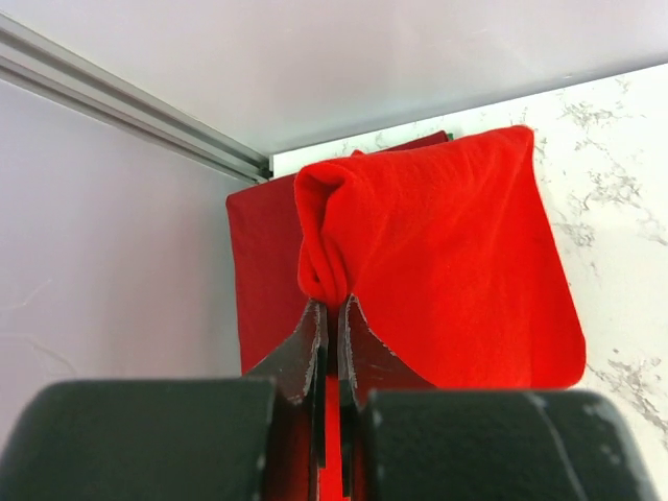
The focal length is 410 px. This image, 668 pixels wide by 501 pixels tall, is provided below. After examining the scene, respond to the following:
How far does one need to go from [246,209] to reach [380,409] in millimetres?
414

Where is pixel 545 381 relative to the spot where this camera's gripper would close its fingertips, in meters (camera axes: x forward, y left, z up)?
(0.150, -0.153, -0.077)

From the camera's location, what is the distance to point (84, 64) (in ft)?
1.008

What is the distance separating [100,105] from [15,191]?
96 millimetres

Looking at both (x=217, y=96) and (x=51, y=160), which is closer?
(x=51, y=160)

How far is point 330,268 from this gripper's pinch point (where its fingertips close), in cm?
1.9

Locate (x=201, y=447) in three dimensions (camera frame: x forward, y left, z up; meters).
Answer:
(0.030, 0.010, -0.015)

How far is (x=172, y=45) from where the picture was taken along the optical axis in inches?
11.63

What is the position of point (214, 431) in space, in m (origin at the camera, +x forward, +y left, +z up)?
(0.031, 0.010, -0.014)

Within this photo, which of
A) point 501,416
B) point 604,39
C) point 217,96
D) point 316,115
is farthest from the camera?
point 316,115

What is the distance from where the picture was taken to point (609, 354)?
0.318 meters

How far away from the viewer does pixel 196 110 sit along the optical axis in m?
0.393

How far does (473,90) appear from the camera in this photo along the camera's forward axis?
37.1 centimetres

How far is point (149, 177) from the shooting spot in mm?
390

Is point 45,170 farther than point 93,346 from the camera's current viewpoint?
No

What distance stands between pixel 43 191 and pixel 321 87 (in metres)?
0.237

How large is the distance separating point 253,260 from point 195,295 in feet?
0.240

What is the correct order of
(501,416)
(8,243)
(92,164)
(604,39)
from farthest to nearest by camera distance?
(92,164) > (604,39) > (8,243) > (501,416)

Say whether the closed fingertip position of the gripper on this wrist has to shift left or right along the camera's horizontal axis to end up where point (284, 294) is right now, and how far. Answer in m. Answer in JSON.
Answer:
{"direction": "left", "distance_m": 0.053}

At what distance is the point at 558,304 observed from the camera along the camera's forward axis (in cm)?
29.4

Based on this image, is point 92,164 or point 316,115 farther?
point 316,115

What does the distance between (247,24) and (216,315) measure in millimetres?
298

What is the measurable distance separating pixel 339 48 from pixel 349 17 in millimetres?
35

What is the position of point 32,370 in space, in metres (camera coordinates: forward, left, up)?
(0.289, 0.219, -0.084)

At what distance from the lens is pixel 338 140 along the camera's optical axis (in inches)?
17.72

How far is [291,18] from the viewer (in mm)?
272

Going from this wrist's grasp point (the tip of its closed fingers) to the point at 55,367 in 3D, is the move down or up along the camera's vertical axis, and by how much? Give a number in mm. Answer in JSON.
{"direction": "down", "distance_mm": 68}
